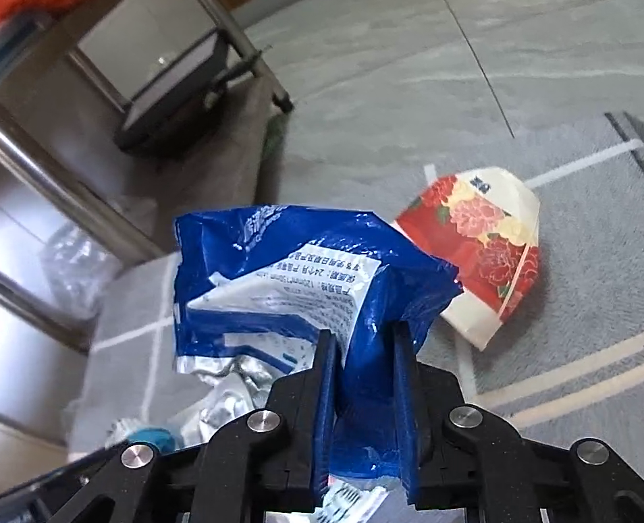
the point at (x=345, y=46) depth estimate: 36.9 inches
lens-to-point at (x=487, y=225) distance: 7.8 inches
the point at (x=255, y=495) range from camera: 2.5 inches
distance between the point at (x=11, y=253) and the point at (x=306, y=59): 32.8 inches
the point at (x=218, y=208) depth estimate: 23.9 inches
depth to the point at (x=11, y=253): 22.9 inches
